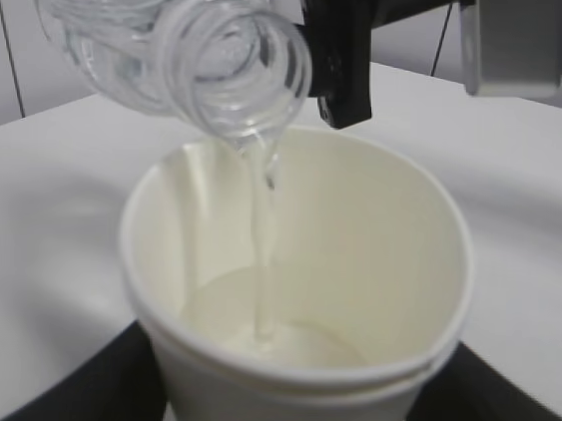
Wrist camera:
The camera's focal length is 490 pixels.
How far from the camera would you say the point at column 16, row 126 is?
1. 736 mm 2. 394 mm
2
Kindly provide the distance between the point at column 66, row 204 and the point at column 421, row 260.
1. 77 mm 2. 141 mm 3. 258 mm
3
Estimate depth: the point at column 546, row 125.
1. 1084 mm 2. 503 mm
2
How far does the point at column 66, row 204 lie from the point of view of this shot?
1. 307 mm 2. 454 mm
1
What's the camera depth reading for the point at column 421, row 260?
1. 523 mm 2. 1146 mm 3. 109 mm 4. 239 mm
3
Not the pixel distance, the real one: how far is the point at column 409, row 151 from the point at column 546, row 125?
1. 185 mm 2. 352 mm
1
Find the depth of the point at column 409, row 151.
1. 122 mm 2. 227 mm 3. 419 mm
3
